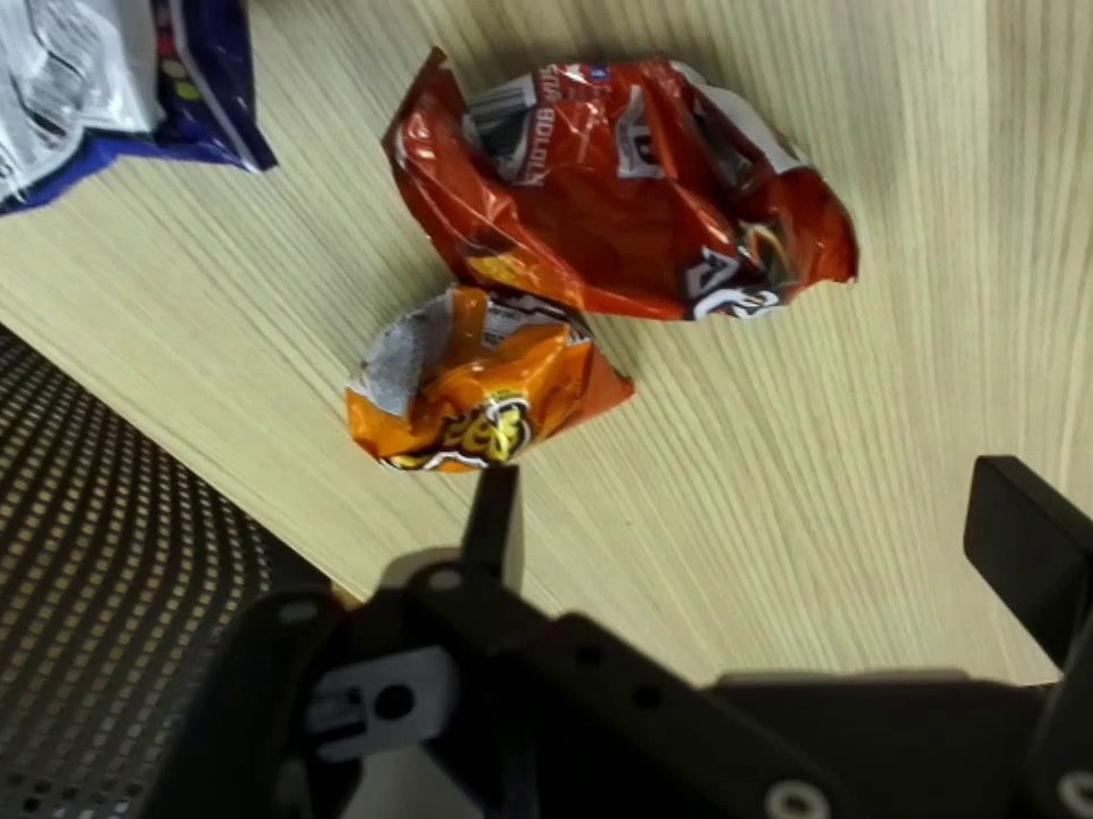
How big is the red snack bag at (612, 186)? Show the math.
True span ≈ 12.1 cm
Endpoints: (396, 179), (833, 194)
Span in pixels = sqrt((833 - 396)^2 + (194 - 179)^2) = 437 px
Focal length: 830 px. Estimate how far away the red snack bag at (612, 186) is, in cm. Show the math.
Depth = focal length * true span / span in pixels = 830 * 12.1 / 437 = 23.0 cm
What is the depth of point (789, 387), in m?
0.360
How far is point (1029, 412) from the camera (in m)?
0.367
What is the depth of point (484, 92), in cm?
26.1
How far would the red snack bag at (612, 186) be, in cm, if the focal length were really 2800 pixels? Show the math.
Depth = focal length * true span / span in pixels = 2800 * 12.1 / 437 = 77.5 cm
